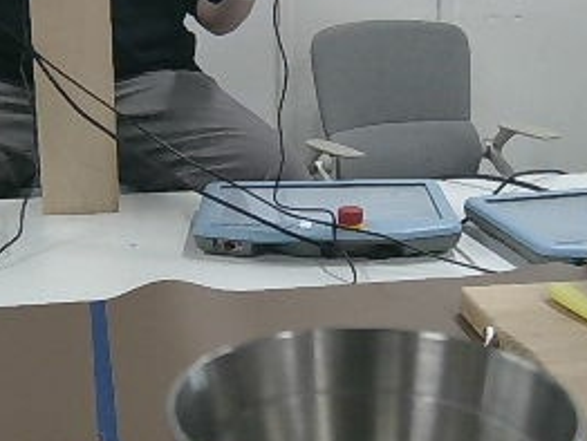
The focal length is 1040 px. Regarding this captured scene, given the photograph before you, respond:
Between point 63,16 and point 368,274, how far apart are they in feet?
1.611

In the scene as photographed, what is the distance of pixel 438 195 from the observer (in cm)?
127.4

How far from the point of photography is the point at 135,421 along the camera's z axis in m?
0.545

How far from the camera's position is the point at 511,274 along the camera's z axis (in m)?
0.761

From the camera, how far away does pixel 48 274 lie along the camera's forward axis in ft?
3.588

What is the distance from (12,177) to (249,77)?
1.179 metres

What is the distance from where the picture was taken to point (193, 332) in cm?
66.2

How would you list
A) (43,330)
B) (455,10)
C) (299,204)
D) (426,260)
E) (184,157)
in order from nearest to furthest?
(43,330), (426,260), (299,204), (184,157), (455,10)

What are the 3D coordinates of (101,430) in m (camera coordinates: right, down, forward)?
(-0.099, 0.109, 0.536)

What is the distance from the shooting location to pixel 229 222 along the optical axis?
1.179 metres

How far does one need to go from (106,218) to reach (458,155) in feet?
4.638

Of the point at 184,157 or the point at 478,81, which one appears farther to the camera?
the point at 478,81

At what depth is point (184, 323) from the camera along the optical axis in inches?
26.64

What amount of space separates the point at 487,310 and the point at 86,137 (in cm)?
74.8

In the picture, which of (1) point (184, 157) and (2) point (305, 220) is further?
(1) point (184, 157)

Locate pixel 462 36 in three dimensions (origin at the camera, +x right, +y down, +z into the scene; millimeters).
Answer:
(416, -453, 2571)

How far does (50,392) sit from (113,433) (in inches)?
2.54

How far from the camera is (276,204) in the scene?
1.239 m

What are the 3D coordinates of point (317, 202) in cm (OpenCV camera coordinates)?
(2.8, -2.2, 125.4)

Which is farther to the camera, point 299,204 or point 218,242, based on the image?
point 299,204

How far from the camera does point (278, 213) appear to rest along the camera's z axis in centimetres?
119.9

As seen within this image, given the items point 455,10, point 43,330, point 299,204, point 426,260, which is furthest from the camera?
point 455,10

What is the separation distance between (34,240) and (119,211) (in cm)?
14.5
